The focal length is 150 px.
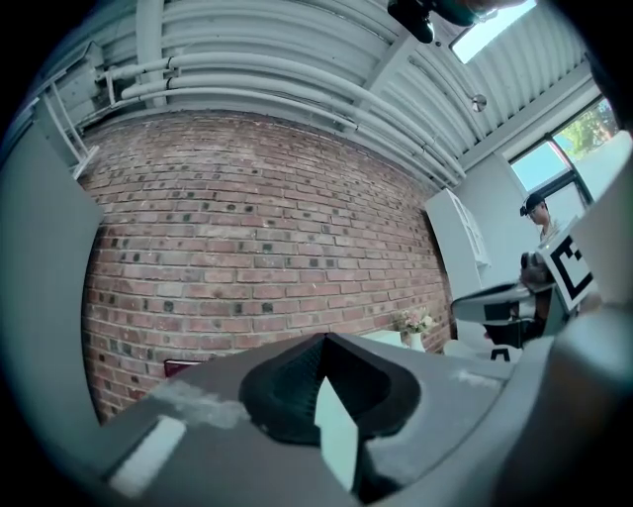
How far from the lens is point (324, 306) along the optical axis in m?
0.591

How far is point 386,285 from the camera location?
2.471 feet

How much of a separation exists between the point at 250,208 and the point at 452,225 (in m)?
1.372

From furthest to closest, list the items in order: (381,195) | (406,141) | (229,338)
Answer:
(406,141)
(381,195)
(229,338)

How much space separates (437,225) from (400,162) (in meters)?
0.887

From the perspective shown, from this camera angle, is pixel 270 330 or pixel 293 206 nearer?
pixel 270 330

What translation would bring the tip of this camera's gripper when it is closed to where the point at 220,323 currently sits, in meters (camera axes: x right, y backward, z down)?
(-0.349, -0.316, 0.174)

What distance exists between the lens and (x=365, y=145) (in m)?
1.221

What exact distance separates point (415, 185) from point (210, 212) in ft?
6.054

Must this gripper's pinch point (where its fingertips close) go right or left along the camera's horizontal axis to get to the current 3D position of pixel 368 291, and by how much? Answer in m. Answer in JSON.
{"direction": "right", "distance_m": 0.224}

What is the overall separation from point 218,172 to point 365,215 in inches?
32.75

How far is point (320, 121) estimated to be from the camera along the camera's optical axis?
40.67 inches

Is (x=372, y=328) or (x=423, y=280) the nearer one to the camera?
(x=372, y=328)

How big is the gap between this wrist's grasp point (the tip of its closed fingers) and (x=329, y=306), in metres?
0.514

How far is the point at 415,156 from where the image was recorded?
51.55 inches

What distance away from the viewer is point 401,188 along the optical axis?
119.6 centimetres

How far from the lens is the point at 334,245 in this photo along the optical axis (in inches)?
27.81

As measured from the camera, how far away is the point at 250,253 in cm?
54.3

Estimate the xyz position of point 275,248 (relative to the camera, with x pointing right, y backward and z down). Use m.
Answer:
(-0.183, -0.590, -0.034)

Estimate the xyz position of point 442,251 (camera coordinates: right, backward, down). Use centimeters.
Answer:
(98.4, -100.9, -4.4)

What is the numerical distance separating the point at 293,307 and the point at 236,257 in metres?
0.283

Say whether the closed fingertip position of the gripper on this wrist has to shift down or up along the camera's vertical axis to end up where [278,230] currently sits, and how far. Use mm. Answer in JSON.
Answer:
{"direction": "up", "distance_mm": 166}

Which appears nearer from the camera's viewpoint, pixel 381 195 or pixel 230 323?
pixel 230 323

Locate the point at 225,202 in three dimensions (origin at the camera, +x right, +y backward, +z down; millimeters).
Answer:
(-413, -561, -234)

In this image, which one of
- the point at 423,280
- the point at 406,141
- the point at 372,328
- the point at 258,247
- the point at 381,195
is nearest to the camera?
the point at 258,247

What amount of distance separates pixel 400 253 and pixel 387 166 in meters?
0.943

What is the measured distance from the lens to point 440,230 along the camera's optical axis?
1.027 m
